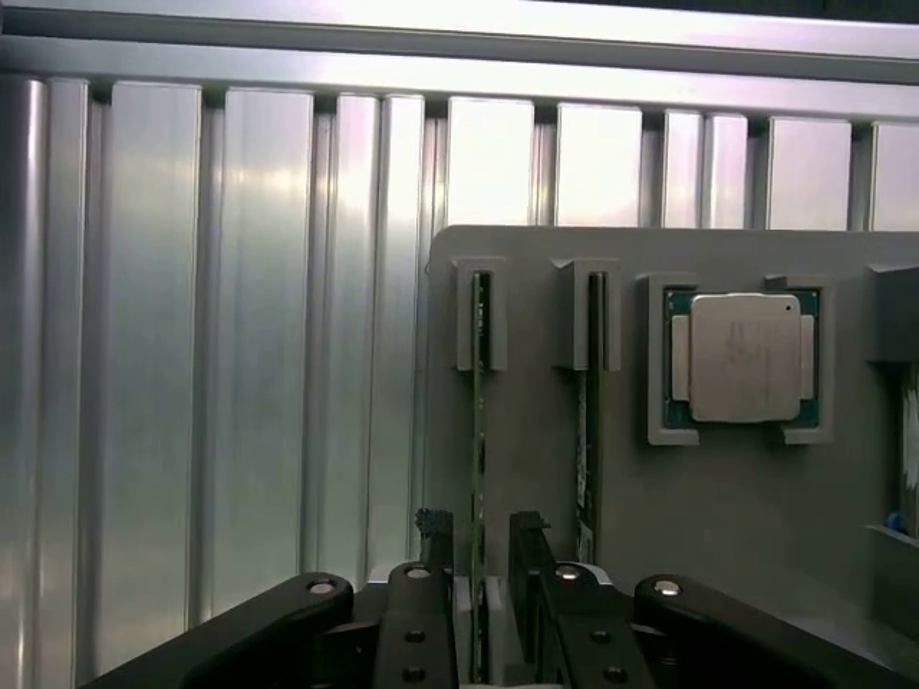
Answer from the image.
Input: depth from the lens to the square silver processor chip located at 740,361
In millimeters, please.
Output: 187 mm.
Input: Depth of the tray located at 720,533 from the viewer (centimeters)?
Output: 20.2 cm.
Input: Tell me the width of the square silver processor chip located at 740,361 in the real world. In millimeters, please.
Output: 38 mm.
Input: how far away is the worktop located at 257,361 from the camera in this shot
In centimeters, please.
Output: 20.3 cm.
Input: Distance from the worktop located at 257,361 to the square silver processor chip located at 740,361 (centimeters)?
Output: 16.7 cm.
